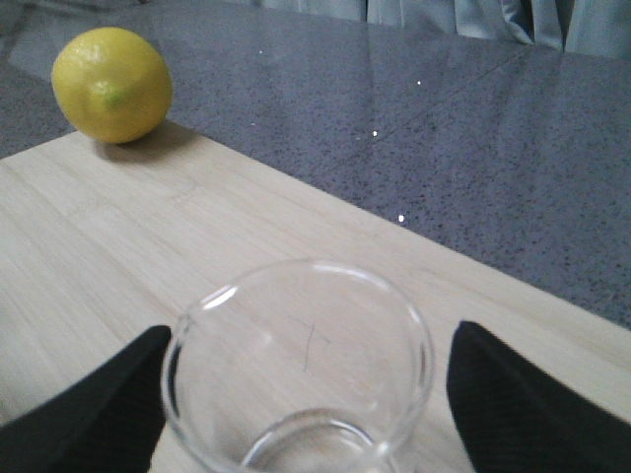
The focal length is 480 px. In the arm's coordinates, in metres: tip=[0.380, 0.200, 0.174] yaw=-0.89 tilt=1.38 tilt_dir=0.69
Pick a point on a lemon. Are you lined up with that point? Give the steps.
Lemon: at (112, 88)
Where the gripper would land if lowered straight down: (333, 453)
Gap right in the image ≈ -0.104 m
Gap up in the image ≈ 0.177 m
Image right, in the arm's axes = (cos(yaw), sin(yaw)) = (cos(-0.89), sin(-0.89)) = (0.629, -0.777)
Image up, in the arm's axes = (-sin(yaw), cos(yaw)) = (0.777, 0.629)
Move = gap right × image right + gap up × image up = -0.104 × (0.629, -0.777) + 0.177 × (0.777, 0.629) = (0.072, 0.192) m
Target = tip + move = (0.380, 0.200) + (0.072, 0.192) = (0.452, 0.392) m
Distance to move = √(0.072² + 0.192²) = 0.205 m
Lined up (within 0.02 m)? 0.205 ≥ 0.02, so no
